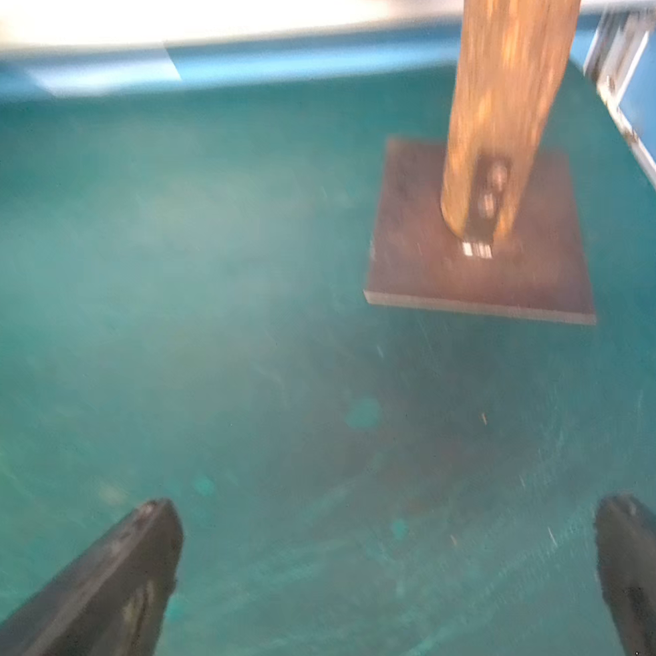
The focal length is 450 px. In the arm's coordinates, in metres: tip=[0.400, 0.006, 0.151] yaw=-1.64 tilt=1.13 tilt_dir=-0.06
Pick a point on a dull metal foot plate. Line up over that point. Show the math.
Dull metal foot plate: at (534, 280)
Where the gripper would land: (381, 600)
Error right in the image: about 0.100 m
Error up in the image: about 0.165 m
Image right, in the arm's axes = (cos(yaw), sin(yaw)) = (cos(-1.64), sin(-1.64)) = (-0.069, -0.998)
Image up, in the arm's axes = (-sin(yaw), cos(yaw)) = (0.998, -0.069)
Move = error right * image right + error up * image up = 0.100 * (-0.069, -0.998) + 0.165 * (0.998, -0.069) = (0.158, -0.111) m
Target = tip + move = (0.400, 0.006) + (0.158, -0.111) = (0.558, -0.105) m
Distance to move = sqrt(0.158^2 + (-0.111)^2) = 0.193 m
Lined up before the move (within 0.02 m)? 0.193 >= 0.02, so no
